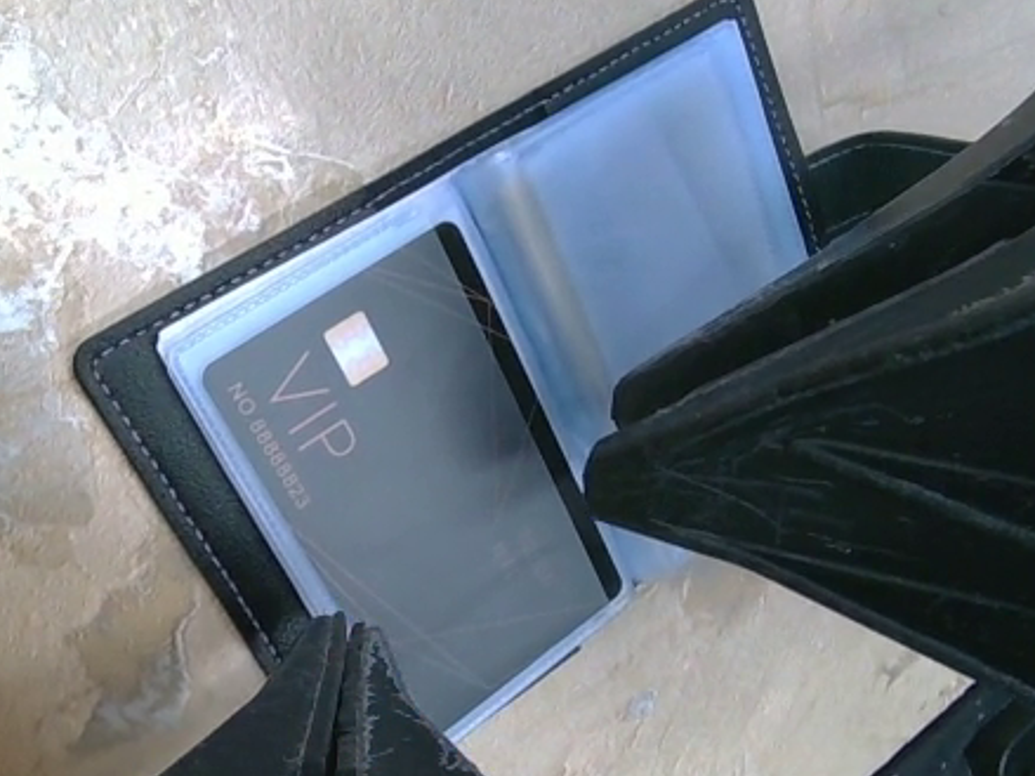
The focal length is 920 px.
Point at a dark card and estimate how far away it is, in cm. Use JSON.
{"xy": [378, 411], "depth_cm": 16.5}
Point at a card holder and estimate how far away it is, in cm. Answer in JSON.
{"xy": [574, 187], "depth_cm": 17.5}
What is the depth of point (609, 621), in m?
0.208
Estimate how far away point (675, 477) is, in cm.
14.0
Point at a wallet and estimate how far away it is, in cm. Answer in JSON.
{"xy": [630, 199], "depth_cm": 18.1}
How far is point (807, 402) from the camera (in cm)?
12.2
